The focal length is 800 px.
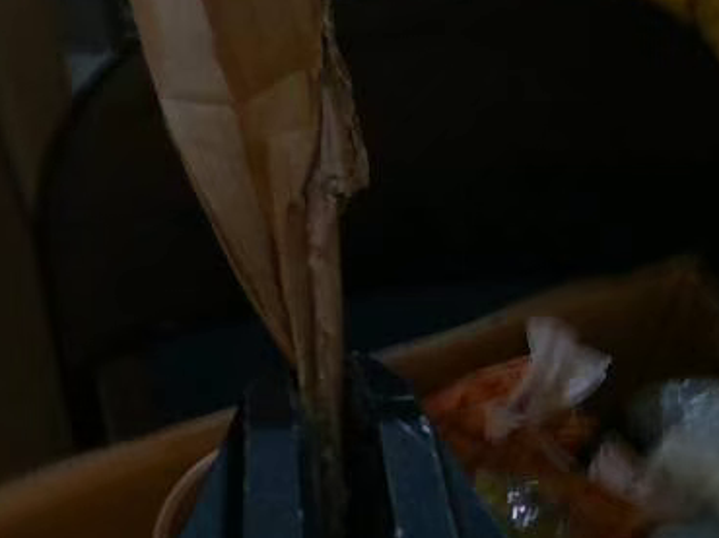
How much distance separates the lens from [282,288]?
0.10 metres

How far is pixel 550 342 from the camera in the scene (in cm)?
37.5

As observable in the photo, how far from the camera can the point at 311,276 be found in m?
0.10

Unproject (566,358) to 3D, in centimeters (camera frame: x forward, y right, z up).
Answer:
(36.7, 9.1, -4.0)

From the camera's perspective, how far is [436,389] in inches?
15.21

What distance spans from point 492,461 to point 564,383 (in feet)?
0.16

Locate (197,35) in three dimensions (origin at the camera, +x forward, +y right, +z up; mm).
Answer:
(113, -23, 34)

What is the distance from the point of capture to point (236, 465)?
0.08 metres

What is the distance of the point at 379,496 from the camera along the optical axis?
8.3 centimetres

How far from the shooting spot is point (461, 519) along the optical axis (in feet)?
0.26

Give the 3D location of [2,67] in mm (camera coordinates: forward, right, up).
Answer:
(508, -237, 135)

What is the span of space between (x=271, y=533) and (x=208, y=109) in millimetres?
63

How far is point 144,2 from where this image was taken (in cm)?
11.6

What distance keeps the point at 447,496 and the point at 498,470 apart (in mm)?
276

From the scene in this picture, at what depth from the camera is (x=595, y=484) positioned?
345 millimetres
